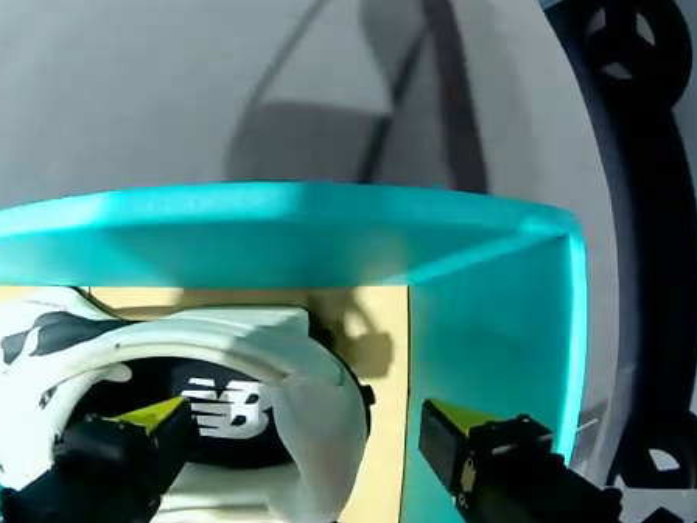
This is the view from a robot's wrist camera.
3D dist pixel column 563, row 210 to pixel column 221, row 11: 29.8 centimetres
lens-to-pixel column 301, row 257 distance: 11.2 centimetres
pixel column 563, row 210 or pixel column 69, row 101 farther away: pixel column 69, row 101
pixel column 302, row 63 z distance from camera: 22.3 centimetres
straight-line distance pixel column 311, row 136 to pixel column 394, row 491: 26.5 centimetres
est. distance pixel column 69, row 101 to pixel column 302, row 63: 20.1 centimetres
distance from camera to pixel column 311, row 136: 21.8 centimetres
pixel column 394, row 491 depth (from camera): 20.1 centimetres
